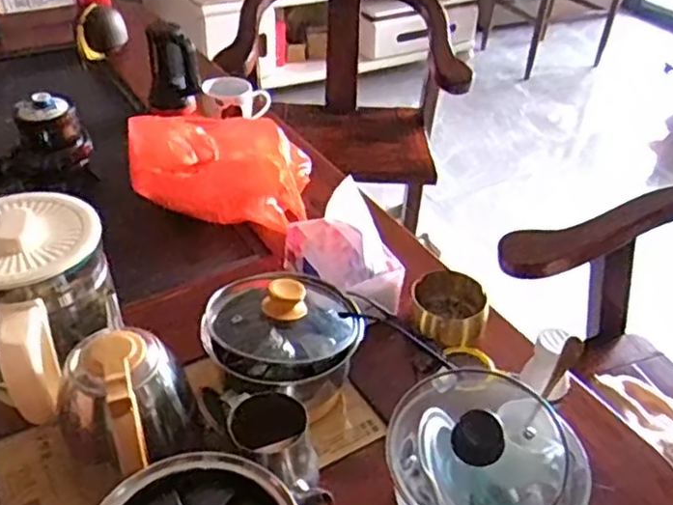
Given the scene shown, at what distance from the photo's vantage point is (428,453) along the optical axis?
1.915 feet

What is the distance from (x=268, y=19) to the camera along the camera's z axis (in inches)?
89.92

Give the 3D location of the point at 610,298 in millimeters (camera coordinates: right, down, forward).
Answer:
(457, 77, 1105)

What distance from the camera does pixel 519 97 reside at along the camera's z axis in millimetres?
2503

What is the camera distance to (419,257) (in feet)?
2.898

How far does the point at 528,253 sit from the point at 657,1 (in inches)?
74.93

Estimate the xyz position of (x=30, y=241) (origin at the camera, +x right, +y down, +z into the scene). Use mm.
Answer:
(-288, -10, 635)

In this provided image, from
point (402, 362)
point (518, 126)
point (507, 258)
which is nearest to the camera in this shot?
point (402, 362)

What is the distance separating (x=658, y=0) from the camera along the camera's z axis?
2444 mm

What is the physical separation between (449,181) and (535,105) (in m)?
0.562

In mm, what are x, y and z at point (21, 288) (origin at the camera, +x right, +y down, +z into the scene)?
(-294, 33, 631)

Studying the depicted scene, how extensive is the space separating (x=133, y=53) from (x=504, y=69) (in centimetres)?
164.6

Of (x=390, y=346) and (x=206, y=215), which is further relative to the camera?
(x=206, y=215)

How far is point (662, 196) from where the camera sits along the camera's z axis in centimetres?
97.2

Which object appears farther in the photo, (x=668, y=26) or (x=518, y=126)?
(x=668, y=26)

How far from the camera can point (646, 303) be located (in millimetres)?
1321

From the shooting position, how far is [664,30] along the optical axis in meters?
2.463

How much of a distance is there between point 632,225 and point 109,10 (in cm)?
106.3

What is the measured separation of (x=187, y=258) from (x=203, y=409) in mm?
328

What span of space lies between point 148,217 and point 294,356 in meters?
0.395

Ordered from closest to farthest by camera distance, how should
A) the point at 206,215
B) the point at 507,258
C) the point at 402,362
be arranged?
the point at 402,362
the point at 206,215
the point at 507,258

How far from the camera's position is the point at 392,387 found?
76.4cm

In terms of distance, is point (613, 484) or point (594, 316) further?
point (594, 316)
